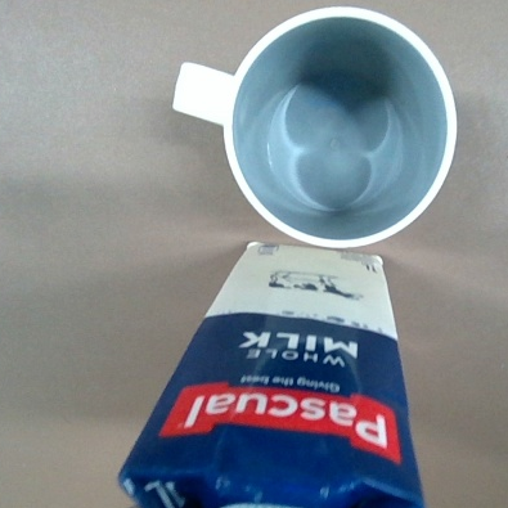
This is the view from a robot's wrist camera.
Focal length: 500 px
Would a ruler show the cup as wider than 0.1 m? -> Nope
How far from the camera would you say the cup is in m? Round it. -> 0.26 m
